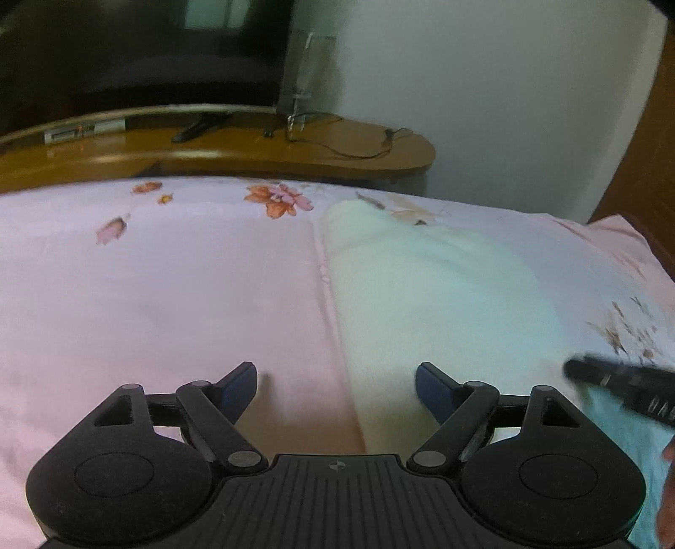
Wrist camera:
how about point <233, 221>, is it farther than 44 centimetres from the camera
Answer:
no
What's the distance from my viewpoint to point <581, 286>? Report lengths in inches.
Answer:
14 inches
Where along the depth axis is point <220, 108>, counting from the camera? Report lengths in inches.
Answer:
25 inches
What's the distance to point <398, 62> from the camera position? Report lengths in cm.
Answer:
83 centimetres
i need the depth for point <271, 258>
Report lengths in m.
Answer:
0.25 metres
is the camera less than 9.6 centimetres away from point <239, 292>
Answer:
no
